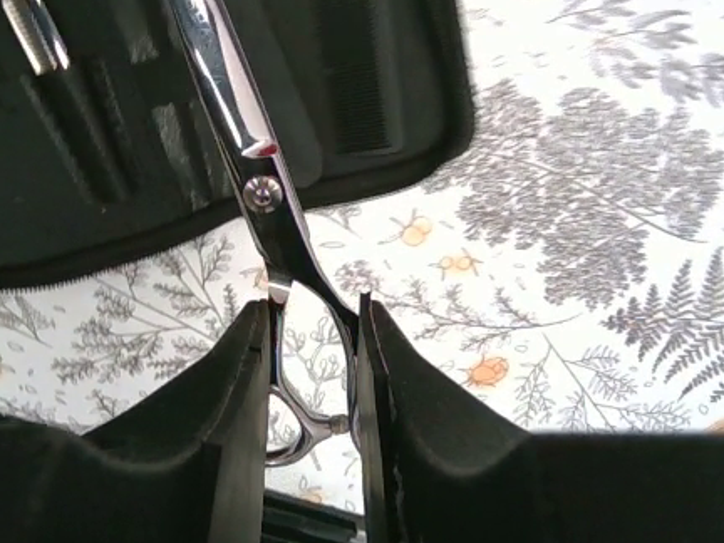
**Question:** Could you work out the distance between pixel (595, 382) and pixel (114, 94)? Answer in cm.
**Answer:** About 28.3 cm.

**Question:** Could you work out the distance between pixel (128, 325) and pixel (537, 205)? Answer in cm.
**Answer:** About 19.3 cm.

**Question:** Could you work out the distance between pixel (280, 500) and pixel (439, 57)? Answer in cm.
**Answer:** About 19.7 cm.

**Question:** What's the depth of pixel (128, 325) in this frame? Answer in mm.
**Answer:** That's 288 mm.

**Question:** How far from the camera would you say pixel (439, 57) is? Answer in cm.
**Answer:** Estimated at 24.1 cm.

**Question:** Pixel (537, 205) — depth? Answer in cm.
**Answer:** I'd estimate 30.6 cm.

